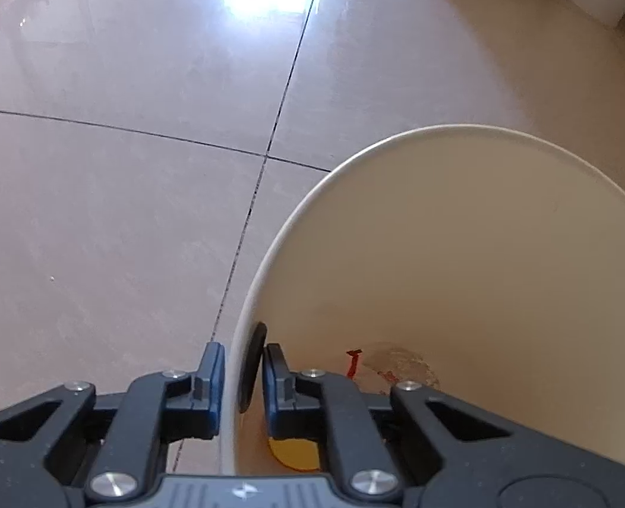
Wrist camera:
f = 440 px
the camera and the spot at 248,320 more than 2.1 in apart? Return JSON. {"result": true}
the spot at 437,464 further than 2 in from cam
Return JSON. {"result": true}
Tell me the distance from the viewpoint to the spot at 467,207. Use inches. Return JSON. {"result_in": 8.2}
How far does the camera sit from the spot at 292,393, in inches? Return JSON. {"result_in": 4.1}
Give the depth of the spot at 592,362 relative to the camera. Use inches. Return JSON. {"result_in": 8.7}
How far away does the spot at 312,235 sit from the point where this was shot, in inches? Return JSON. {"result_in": 6.5}
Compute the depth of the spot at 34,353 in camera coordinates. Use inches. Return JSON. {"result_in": 13.4}
